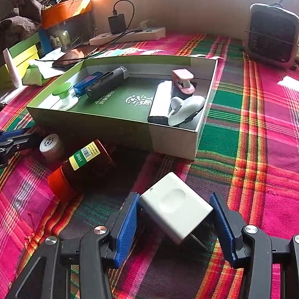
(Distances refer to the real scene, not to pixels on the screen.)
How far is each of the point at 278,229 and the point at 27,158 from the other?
28.0 cm

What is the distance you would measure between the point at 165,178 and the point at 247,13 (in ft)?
1.779

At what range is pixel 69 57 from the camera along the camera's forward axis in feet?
1.247

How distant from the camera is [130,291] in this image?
0.088 metres

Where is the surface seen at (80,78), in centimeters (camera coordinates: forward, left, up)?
(29.5, 13.5, 13.5)

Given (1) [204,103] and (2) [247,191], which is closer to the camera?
(2) [247,191]

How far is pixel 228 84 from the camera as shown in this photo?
222 millimetres

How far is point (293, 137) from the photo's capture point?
144mm

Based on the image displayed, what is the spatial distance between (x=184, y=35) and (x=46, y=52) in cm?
55.3

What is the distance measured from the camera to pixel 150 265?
9.9 cm

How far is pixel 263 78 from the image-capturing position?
0.758 ft

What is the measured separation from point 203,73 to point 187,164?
0.151m

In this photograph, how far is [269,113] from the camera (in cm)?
17.4

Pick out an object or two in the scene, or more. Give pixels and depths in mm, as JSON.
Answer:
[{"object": "white plug adapter", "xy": [174, 208], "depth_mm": 103}]

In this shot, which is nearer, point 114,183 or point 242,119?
point 114,183

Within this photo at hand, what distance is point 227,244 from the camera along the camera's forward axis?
6.9 centimetres

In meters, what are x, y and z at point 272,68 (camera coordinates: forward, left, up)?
(0.257, -0.241, 0.169)
